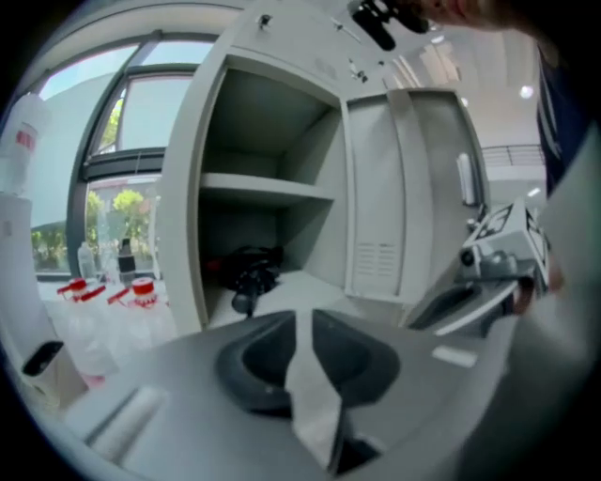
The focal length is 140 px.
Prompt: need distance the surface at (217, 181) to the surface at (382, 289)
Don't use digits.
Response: three hundred thirty-eight millimetres

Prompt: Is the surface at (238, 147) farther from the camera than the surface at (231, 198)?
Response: yes

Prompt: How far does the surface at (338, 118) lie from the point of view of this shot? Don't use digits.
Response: two hundred seventy-two millimetres

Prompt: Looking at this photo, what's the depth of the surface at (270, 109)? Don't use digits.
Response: two hundred eighty-five millimetres

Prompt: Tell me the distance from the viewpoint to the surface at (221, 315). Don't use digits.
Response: one hundred eighty-six millimetres

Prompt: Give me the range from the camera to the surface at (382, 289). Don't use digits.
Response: two hundred forty millimetres

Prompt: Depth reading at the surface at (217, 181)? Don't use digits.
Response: one hundred eighty-six millimetres

